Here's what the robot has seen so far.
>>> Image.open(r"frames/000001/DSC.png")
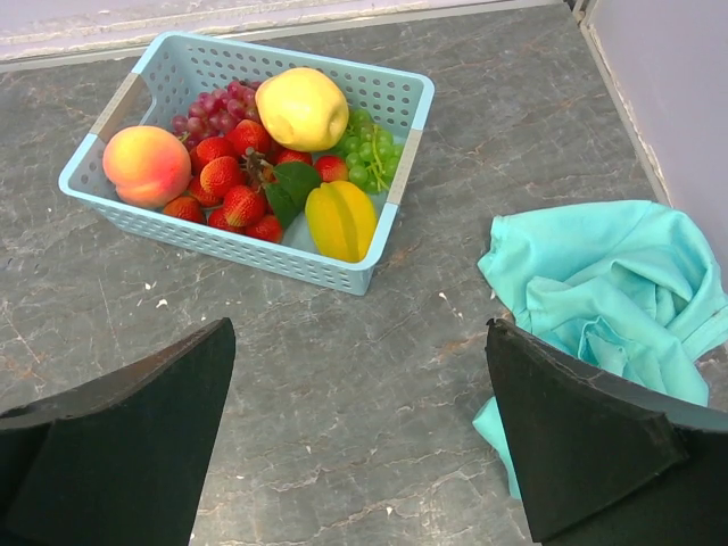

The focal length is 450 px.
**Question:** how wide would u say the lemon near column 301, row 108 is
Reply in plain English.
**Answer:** The lemon near column 301, row 108: about 8.0 cm.

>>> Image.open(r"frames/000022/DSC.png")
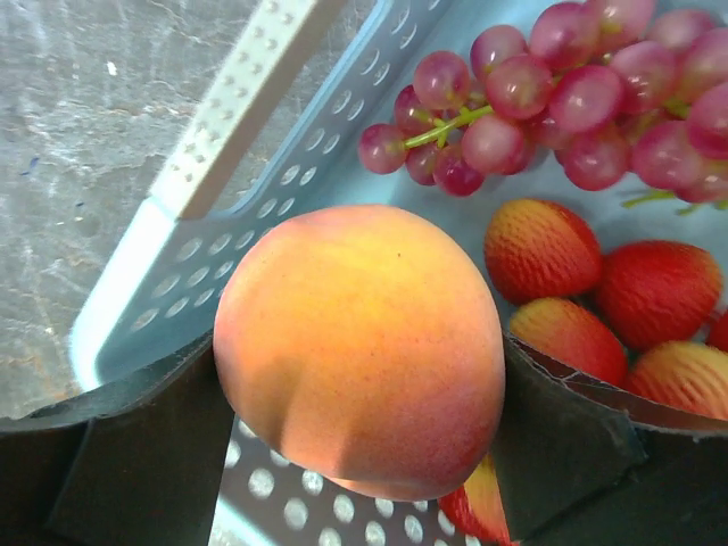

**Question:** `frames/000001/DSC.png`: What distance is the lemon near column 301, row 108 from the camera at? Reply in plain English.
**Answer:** Somewhere near 39.0 cm.

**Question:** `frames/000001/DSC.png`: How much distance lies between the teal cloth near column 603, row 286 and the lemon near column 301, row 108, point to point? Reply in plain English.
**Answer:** approx 29.2 cm

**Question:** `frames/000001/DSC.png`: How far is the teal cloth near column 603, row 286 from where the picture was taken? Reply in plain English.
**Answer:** That's 35.0 cm.

